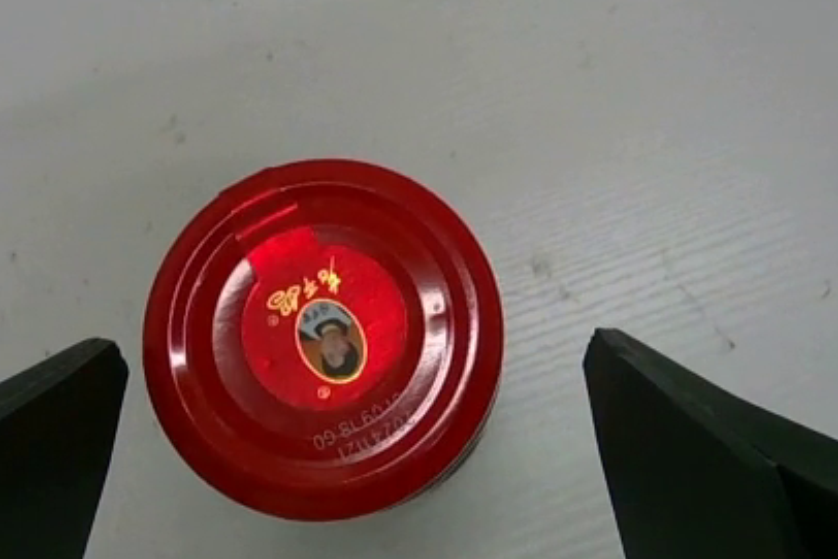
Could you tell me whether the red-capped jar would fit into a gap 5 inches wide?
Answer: yes
